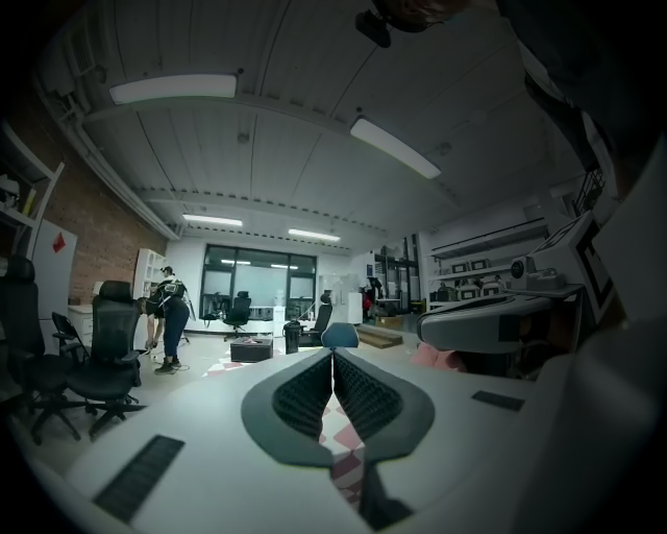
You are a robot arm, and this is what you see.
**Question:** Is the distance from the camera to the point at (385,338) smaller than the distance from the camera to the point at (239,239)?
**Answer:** Yes.

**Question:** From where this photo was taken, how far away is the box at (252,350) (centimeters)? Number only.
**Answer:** 69

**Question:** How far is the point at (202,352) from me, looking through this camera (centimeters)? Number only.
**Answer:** 238

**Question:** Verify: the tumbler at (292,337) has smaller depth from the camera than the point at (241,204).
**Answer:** Yes.

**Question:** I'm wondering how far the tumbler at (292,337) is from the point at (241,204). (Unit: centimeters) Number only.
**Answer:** 289

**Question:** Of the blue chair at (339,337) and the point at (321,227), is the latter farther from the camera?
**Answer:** Yes.

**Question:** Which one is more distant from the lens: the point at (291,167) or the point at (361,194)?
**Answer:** point at (361,194)

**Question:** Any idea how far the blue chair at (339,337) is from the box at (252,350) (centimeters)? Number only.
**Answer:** 128

